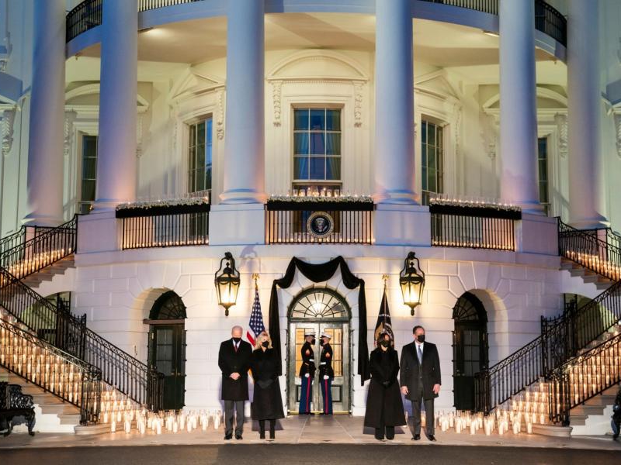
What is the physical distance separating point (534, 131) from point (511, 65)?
184cm

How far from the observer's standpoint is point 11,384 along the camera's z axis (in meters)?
21.7

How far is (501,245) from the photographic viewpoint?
2768 cm

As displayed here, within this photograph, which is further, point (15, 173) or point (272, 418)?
point (15, 173)

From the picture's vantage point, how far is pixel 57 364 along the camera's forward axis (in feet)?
77.1

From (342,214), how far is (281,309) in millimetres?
2656

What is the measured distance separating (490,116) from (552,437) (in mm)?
16552

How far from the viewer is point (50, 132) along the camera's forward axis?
31321 mm

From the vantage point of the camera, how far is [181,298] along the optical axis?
27101mm

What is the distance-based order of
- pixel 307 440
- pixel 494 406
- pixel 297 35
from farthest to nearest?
pixel 297 35 → pixel 494 406 → pixel 307 440

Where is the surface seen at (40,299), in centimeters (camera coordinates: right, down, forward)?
(-634, 158, 2661)

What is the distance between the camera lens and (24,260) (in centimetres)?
2917

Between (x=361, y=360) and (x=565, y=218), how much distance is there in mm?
12430

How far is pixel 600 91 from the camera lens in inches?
1317

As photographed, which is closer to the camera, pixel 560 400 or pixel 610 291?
pixel 560 400

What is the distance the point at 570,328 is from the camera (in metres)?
28.4

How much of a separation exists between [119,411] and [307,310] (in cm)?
537

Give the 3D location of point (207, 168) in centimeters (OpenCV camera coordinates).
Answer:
(-305, -190, 3351)

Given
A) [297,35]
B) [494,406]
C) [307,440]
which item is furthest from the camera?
[297,35]

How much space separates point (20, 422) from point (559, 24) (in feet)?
63.2

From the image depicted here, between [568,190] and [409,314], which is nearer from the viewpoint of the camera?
[409,314]

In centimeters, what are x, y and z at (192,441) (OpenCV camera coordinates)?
(-198, 352, 1899)

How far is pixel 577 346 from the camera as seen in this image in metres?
26.5
